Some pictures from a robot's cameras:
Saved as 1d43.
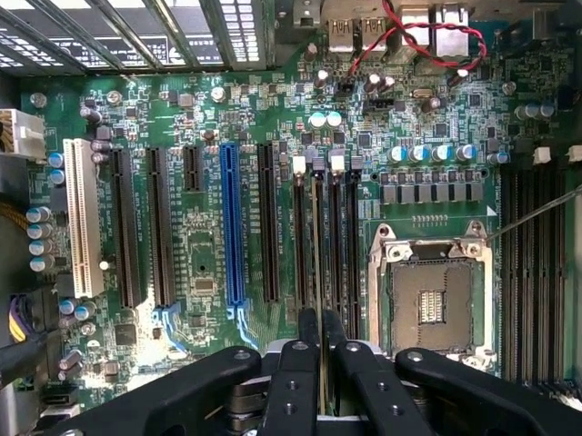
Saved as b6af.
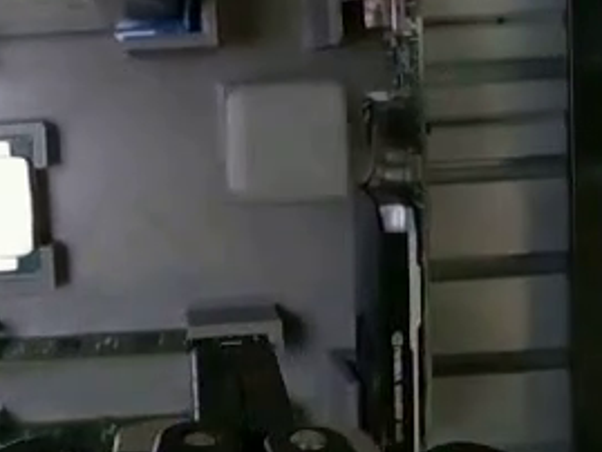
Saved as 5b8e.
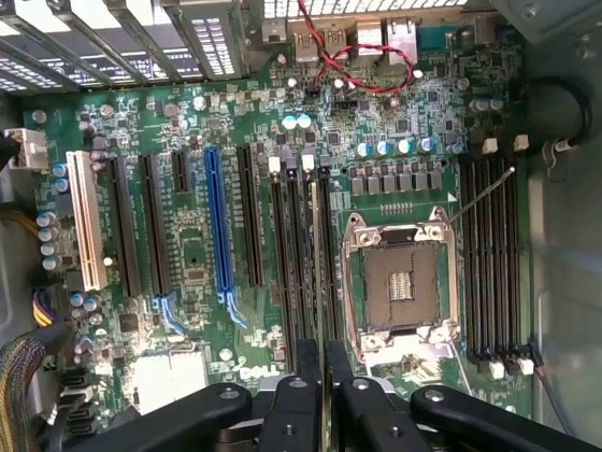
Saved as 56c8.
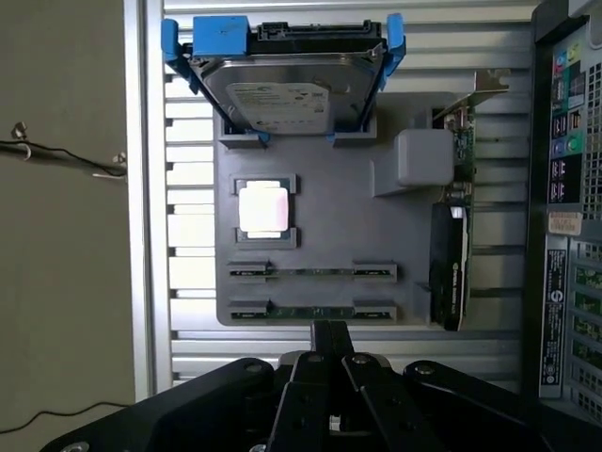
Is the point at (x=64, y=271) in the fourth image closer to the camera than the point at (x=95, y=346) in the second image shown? No
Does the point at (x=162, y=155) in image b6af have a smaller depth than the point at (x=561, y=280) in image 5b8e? No
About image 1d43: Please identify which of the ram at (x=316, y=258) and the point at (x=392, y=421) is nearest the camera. The point at (x=392, y=421)
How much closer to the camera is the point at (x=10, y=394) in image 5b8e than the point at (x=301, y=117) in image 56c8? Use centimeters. 8 cm
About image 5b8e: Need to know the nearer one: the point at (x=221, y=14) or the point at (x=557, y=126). The point at (x=221, y=14)
